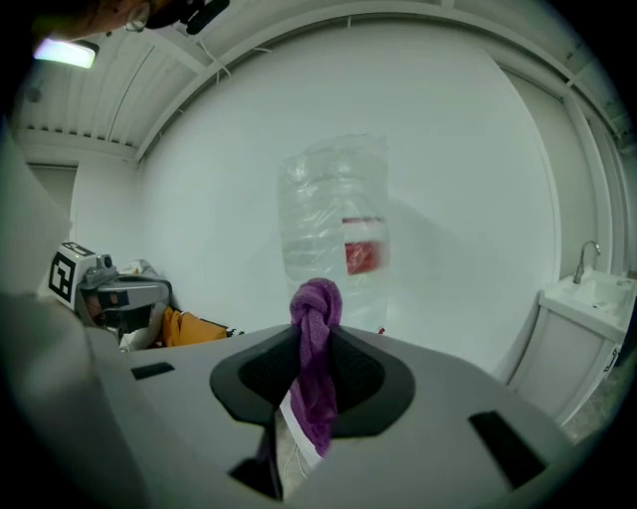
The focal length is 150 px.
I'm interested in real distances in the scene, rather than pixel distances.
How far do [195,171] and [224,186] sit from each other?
0.421 m

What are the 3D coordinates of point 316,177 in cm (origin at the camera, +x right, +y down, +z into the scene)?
(-0.8, -14.3, 27.1)

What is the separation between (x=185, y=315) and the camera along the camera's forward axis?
86.0 cm

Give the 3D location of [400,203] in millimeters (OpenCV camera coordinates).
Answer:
(302, -184, 515)

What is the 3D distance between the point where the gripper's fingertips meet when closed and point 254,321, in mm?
816

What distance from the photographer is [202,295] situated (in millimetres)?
882

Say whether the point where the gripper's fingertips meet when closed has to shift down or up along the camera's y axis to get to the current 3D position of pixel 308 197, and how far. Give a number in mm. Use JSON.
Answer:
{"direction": "up", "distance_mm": 159}

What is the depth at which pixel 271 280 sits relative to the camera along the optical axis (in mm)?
697

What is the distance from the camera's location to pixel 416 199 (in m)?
0.496

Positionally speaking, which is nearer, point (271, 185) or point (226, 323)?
point (271, 185)

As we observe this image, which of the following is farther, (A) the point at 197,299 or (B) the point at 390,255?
(A) the point at 197,299

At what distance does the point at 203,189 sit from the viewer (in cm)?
81.3

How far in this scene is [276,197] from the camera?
659 mm

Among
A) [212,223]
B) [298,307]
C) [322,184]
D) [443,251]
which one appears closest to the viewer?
[298,307]

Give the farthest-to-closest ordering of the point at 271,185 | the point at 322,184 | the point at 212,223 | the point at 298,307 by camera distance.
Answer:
1. the point at 212,223
2. the point at 271,185
3. the point at 322,184
4. the point at 298,307

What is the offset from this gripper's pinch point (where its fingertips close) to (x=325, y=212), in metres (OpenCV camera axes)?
(0.017, -0.125, 0.159)

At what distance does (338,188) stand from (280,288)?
552 millimetres

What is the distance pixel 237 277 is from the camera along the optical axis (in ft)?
2.501

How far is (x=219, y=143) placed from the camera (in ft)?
2.480

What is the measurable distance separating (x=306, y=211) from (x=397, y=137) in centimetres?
56.0

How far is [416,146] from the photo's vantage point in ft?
1.551

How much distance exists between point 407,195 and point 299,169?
43.1 centimetres

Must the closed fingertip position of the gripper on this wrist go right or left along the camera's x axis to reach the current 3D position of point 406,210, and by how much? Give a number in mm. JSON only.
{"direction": "right", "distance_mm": 330}

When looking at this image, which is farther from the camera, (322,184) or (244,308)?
(244,308)

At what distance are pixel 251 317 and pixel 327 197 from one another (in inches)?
31.00

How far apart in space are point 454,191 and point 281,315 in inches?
36.89

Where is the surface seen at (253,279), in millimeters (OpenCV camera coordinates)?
(-344, 143, 729)
